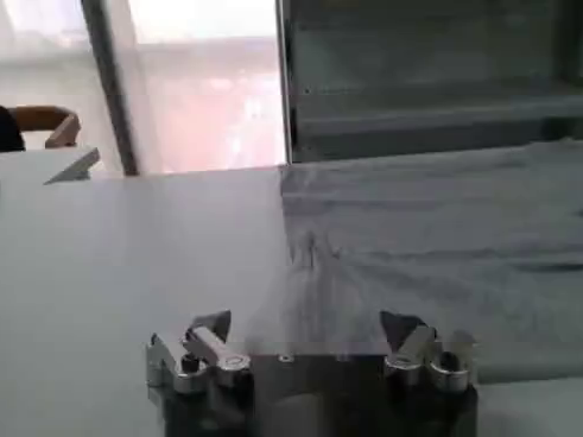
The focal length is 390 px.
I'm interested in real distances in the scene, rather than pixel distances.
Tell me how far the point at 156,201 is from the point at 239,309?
0.232 meters

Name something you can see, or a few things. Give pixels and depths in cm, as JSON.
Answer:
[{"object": "shirt", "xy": [473, 238], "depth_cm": 32.7}]

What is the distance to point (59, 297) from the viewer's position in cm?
28.7

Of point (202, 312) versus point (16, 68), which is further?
point (16, 68)

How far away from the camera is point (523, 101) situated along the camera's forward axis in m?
1.090

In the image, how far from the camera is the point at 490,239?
12.72 inches

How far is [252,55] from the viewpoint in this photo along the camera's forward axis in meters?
1.515

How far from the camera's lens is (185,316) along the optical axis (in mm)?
258

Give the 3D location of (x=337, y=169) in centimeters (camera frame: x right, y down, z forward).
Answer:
(5.9, -6.2, 50.0)

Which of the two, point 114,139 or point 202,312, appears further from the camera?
point 114,139

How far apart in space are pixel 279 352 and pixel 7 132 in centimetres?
161.4

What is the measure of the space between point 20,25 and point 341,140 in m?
1.306

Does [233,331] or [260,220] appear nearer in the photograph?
[233,331]

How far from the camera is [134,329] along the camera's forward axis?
25.1 cm

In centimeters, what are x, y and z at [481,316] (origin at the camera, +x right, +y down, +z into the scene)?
(11.6, 6.0, 24.1)

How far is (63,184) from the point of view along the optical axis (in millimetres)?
519

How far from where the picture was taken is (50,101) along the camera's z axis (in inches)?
63.05

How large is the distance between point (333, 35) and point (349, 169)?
0.961 metres
